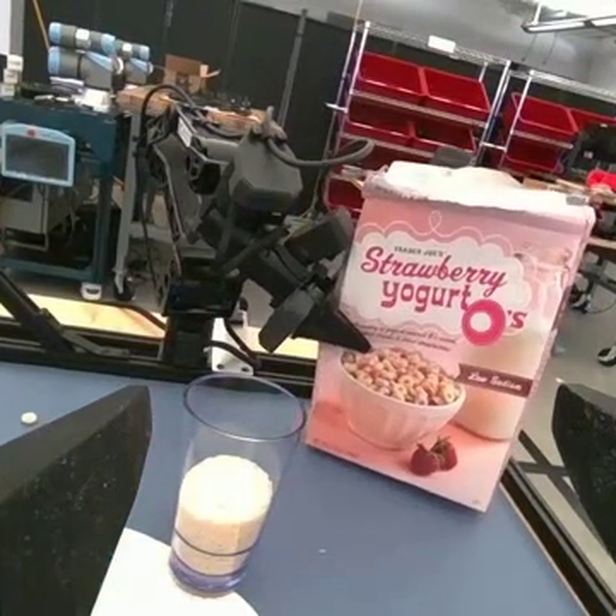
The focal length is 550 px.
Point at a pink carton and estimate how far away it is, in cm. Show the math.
Position in the image: (471, 242)
Edge pixels: (340, 290), (546, 360)
Apparent span = √((546 - 340)² + (360 - 290)²) = 218 px
Actual span ≈ 20.0 cm
Depth = focal length · actual span / apparent span = 550 · 20.0 / 218 = 50.5 cm
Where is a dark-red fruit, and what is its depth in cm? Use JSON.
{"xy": [425, 461], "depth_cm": 55.8}
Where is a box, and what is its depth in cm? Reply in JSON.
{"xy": [189, 74], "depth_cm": 287.5}
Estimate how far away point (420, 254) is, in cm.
50.2
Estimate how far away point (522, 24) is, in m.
4.574
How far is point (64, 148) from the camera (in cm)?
238.7
